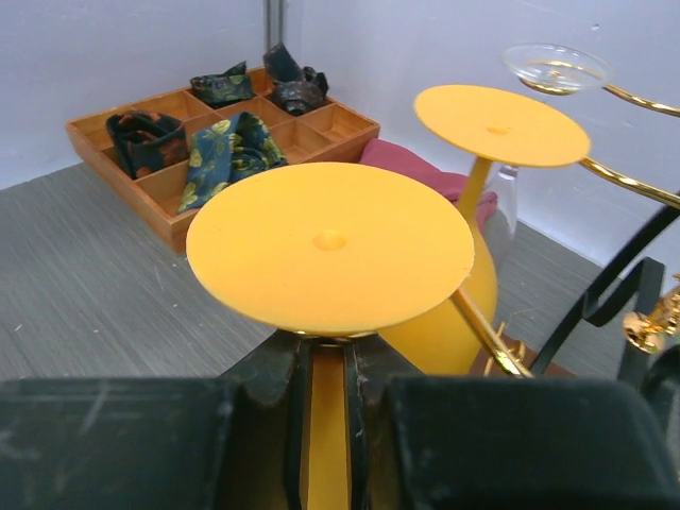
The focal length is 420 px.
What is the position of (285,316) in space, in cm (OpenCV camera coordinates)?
(-1.1, 1.2, 9.1)

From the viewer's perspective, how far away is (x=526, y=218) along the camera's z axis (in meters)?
0.580

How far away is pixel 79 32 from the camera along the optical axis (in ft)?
1.735

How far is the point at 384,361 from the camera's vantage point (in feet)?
0.294

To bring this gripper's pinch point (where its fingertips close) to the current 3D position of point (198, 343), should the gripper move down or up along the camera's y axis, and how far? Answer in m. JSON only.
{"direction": "down", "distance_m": 0.061}

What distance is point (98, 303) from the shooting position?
40.9 cm

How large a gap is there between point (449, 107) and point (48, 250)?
0.453 metres

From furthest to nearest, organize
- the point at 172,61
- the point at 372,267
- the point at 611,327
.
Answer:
the point at 172,61 > the point at 611,327 > the point at 372,267

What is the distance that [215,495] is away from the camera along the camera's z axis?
0.035 m

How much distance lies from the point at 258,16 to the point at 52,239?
0.499 m

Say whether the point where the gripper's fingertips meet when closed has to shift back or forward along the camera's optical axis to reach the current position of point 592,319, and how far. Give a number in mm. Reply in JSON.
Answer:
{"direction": "forward", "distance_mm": 133}

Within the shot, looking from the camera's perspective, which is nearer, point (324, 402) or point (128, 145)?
point (324, 402)

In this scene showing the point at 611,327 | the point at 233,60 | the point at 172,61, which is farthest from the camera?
the point at 233,60

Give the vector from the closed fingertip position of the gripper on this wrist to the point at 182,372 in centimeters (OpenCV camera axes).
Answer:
(-13.3, 8.2, 21.9)

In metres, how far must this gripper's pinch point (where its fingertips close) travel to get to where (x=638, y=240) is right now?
0.257

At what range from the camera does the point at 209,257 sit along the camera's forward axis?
0.102 meters

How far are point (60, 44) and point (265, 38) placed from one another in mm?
335

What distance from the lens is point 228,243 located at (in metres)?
0.106

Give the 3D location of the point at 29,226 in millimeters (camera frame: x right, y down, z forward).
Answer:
(-348, -37, 470)

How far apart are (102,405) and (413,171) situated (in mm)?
571

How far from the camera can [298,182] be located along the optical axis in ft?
0.426

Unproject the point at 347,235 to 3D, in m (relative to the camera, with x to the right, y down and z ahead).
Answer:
(0.004, -0.007, 0.112)

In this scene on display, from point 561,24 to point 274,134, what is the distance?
37.0 cm

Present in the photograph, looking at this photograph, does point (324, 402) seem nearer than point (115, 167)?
Yes

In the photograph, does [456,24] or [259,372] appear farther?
[456,24]

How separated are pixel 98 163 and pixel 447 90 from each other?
18.51 inches

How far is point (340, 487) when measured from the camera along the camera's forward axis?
10.7cm
